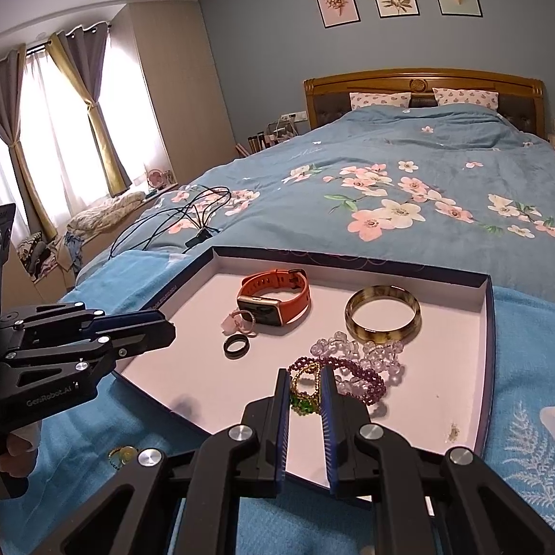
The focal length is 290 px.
Query: Would you say the orange watch is wider than 0.13 m?
(a) Yes (b) No
Result: b
Query: What depth direction, closer to the camera or farther from it, takes the orange watch to the headboard at (326,109)?
(a) closer (b) farther
Result: b
Query: With respect to the picture, does the headboard at (326,109) head down or up to reach the orange watch?
(a) up (b) down
Result: b
